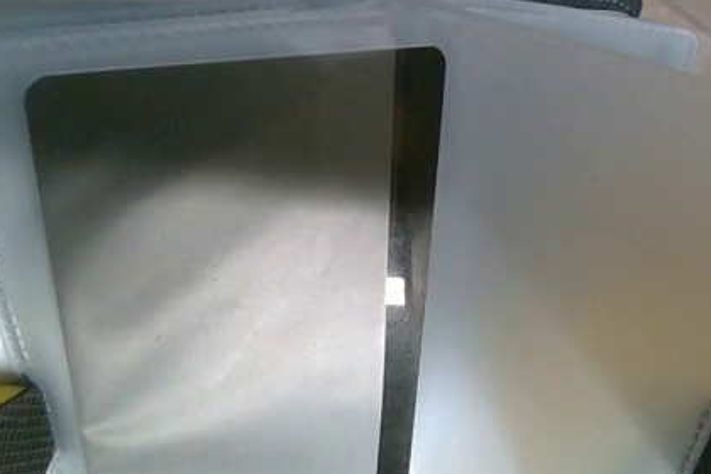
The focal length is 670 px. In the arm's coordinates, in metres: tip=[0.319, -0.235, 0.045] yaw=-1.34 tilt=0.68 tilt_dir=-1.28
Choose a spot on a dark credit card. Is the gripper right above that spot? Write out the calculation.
Dark credit card: pixel (217, 275)
Where the gripper would land: (274, 337)
Gap right in the picture ≈ -0.009 m
Gap up in the picture ≈ 0.015 m
Picture right, in the arm's axes = (cos(yaw), sin(yaw)) = (cos(-1.34), sin(-1.34)) = (0.229, -0.973)
Picture up, in the arm's axes = (-sin(yaw), cos(yaw)) = (0.973, 0.229)
Move = gap right × picture right + gap up × picture up = -0.009 × (0.229, -0.973) + 0.015 × (0.973, 0.229) = (0.013, 0.012) m
Target = tip + move = (0.319, -0.235) + (0.013, 0.012) = (0.332, -0.223) m
Distance to move = √(0.013² + 0.012²) = 0.018 m
Lined up (within 0.02 m)? 0.018 < 0.02, so yes
